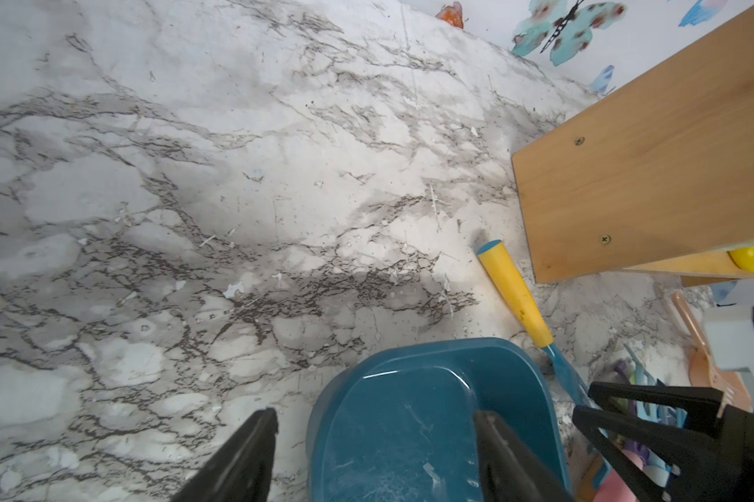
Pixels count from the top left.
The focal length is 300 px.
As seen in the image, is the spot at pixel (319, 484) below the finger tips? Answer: Yes.
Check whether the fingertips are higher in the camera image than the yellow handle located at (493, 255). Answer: No.
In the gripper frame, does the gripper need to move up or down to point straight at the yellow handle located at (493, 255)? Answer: Down.
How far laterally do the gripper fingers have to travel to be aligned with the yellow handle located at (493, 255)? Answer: Right: 11.3 cm.
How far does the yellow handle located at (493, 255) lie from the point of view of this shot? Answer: 27.7 cm.
